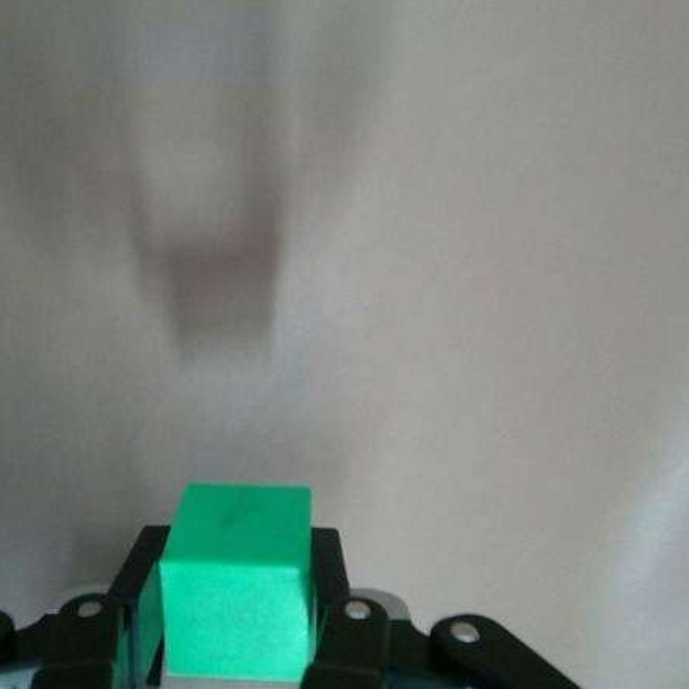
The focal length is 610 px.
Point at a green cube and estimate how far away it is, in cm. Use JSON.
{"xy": [235, 562], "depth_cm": 13.4}
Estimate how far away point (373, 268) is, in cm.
23.3
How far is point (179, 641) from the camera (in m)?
0.138
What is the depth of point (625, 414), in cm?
27.1
